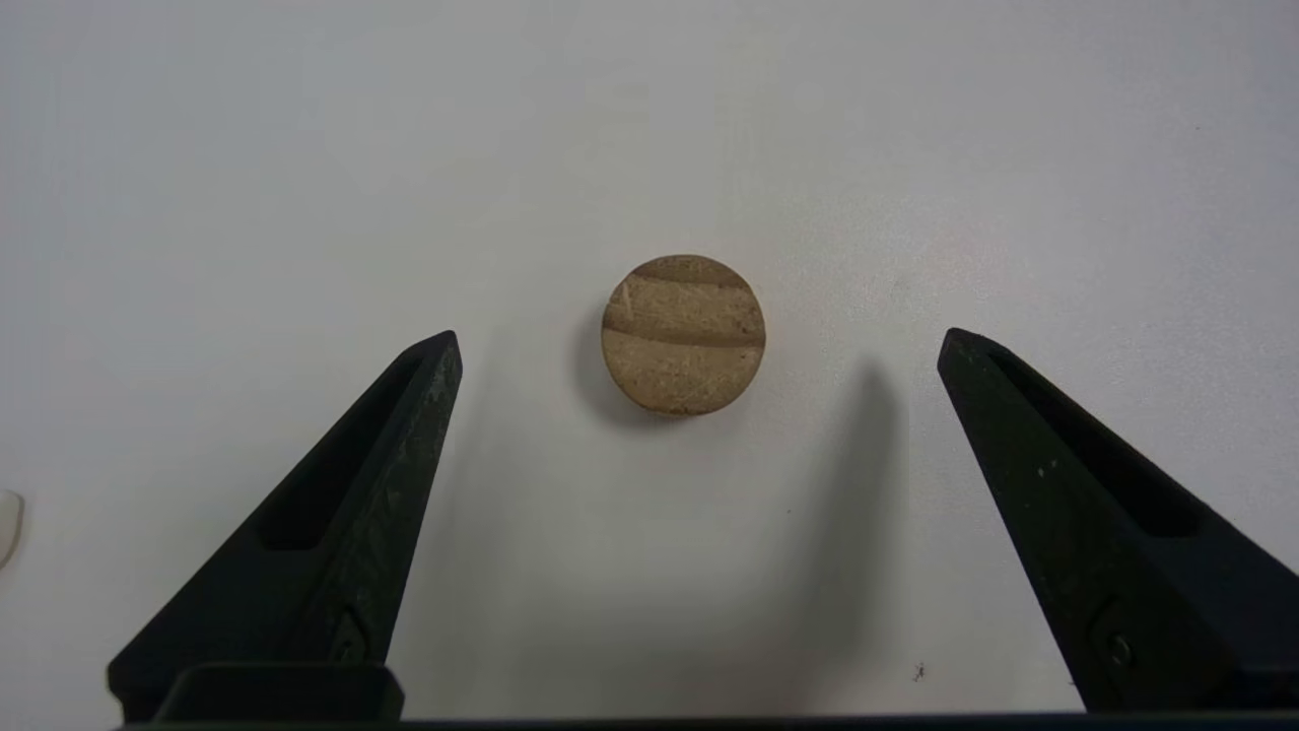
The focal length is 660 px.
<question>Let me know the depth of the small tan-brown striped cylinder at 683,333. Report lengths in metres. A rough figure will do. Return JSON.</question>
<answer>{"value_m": 0.13}</answer>
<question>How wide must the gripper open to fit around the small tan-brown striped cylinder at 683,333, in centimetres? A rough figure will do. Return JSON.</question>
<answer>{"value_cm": 3}</answer>
